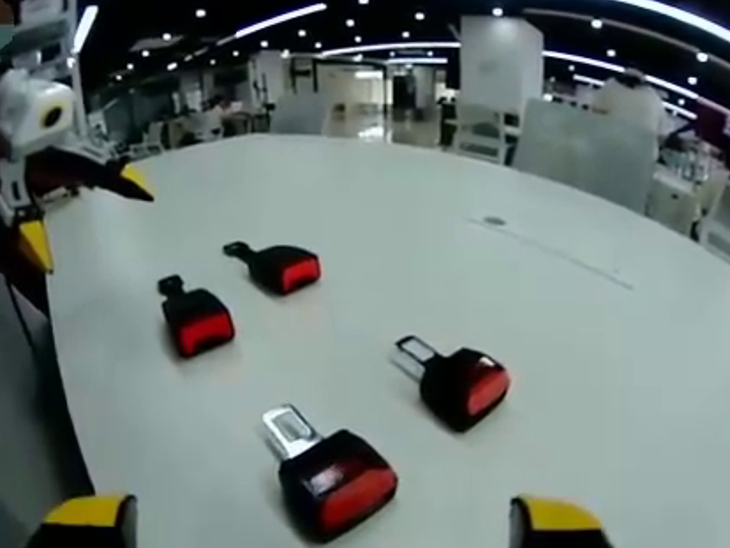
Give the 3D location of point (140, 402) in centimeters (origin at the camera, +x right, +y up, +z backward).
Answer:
(-16.2, -8.9, -22.2)

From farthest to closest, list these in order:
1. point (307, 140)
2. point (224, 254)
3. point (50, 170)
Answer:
point (307, 140)
point (224, 254)
point (50, 170)

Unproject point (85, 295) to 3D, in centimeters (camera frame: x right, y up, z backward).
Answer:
(-33.2, -1.2, -35.7)

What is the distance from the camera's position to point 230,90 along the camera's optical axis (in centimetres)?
578.7

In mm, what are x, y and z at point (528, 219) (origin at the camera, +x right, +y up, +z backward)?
(302, 109, -641)

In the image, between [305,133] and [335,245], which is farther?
[305,133]

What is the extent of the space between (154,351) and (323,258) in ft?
0.729

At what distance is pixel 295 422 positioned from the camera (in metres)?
0.218

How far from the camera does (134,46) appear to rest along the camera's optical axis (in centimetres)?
466.7

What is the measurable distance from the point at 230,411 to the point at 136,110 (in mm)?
6823

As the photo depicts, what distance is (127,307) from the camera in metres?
0.334

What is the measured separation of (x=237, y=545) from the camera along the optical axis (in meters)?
0.142

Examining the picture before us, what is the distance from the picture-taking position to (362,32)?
5946 mm

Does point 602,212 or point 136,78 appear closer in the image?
point 602,212

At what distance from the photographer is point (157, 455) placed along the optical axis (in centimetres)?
18.4

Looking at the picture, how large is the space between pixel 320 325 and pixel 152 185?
804mm

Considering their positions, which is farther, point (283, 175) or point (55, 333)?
point (283, 175)

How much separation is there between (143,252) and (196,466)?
0.381 meters

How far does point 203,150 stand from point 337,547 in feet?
5.087

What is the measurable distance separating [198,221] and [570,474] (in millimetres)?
599

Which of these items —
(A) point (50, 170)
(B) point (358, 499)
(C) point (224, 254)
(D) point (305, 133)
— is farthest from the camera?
(D) point (305, 133)

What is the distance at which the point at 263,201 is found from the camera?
657 mm

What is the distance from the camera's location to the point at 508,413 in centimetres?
23.6
